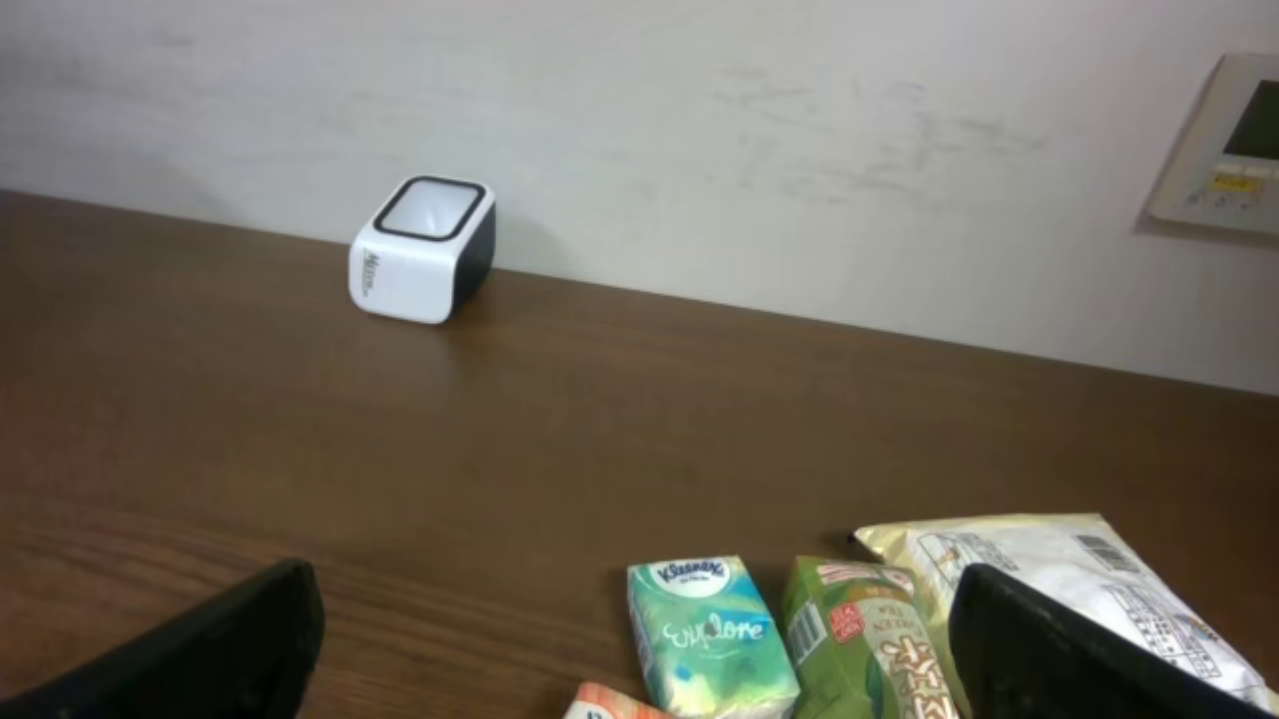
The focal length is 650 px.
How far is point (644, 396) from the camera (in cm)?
47.5
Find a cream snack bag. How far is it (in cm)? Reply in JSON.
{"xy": [1060, 572], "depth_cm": 28.6}
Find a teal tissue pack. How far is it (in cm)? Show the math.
Location: (698, 634)
Edge pixels: (637, 646), (780, 635)
Size in pixels = sqrt((780 - 637)^2 + (646 - 635)^2) = 143 px
Real size ≈ 5.9 cm
Distance from the camera = focal length * real size / size in pixels = 650 * 5.9 / 143 = 26.8 cm
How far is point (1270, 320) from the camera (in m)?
0.561
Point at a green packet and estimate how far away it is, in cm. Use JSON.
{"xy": [868, 636], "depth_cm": 24.1}
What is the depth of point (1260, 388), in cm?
59.0
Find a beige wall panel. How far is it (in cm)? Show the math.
Location: (1224, 138)
Edge pixels: (1210, 76), (1210, 226)
Size in pixels = 226 - 76 = 150 px
Real size ≈ 11.9 cm
Distance from the camera = focal length * real size / size in pixels = 650 * 11.9 / 150 = 51.6 cm
